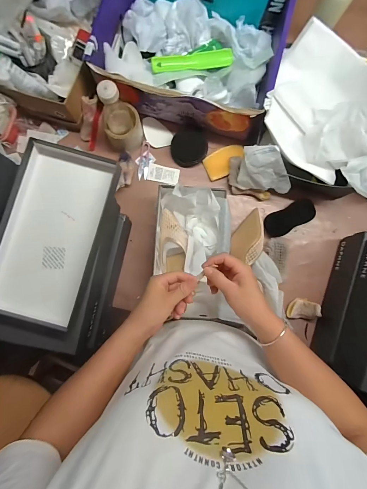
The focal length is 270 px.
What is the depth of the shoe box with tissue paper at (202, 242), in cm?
61.9
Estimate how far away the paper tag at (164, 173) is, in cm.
69.6
